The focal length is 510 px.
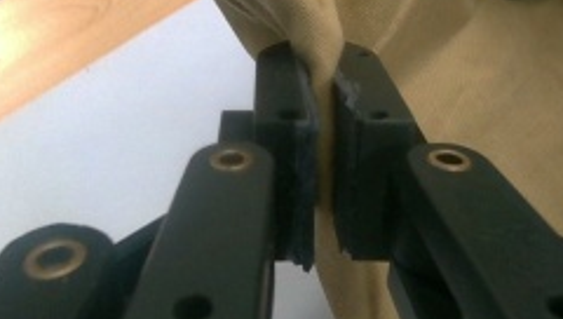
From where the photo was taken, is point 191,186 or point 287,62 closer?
point 191,186

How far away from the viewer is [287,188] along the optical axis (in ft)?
0.290

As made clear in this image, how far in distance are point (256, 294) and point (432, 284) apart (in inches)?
1.33

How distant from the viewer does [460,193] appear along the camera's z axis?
6.9cm

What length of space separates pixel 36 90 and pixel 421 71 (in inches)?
9.34

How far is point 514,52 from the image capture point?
0.502 ft

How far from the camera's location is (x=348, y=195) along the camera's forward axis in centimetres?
9.0

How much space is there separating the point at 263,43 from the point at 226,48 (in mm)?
193

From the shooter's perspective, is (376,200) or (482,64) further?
(482,64)

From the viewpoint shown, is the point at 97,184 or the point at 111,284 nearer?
the point at 111,284

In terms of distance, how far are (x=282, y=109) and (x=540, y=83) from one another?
0.354 feet

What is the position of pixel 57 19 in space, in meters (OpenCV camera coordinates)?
(-0.143, -0.089, 0.319)

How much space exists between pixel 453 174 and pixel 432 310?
20mm

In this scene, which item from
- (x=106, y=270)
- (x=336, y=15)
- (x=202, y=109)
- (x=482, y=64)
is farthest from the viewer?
(x=202, y=109)

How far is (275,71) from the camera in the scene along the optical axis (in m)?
0.100

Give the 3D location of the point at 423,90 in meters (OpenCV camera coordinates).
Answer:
(0.037, -0.018, 0.133)

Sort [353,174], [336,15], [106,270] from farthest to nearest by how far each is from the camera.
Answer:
[336,15] → [353,174] → [106,270]

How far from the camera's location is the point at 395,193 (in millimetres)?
83

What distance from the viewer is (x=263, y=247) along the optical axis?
61 mm

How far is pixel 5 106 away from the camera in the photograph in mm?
281

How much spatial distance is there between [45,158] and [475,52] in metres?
0.200

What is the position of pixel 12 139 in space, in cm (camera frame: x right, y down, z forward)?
(-13.2, -1.0, 24.8)

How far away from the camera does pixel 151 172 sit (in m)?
0.251
